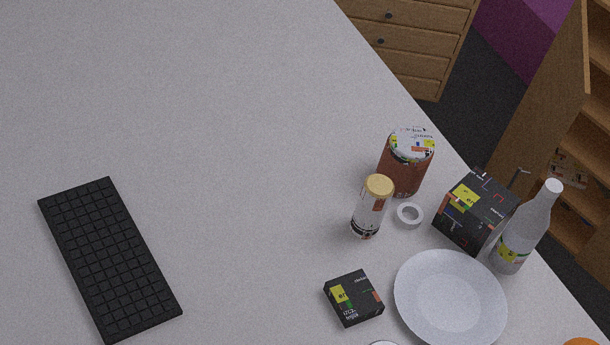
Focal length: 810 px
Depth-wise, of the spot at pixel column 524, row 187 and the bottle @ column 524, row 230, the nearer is the bottle @ column 524, row 230.
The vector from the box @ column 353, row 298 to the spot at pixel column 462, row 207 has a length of 0.25 meters.
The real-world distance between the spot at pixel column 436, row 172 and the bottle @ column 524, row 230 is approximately 0.27 meters.
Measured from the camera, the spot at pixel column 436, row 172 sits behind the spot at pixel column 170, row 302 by 0.28 meters.
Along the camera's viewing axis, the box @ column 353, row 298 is 1.35 meters out.
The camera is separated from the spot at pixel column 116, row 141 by 1.51 meters.
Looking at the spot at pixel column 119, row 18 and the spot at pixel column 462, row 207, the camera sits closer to the spot at pixel column 462, row 207.
